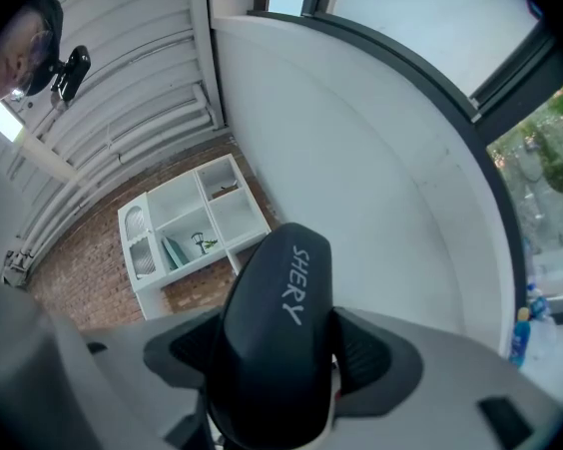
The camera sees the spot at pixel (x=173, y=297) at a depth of 97.7 cm.
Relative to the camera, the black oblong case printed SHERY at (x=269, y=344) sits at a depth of 6.7 cm.
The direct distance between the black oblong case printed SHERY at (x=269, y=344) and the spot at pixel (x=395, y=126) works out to 38.9 cm.
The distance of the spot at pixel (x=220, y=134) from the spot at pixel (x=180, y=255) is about 142.0 cm.
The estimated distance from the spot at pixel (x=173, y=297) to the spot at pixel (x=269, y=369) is 135.7 cm.
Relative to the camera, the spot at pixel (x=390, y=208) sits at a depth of 34.3 cm.
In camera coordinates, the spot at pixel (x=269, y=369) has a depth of 6.0 cm.
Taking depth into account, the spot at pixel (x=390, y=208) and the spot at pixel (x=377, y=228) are 8.8 cm apart.
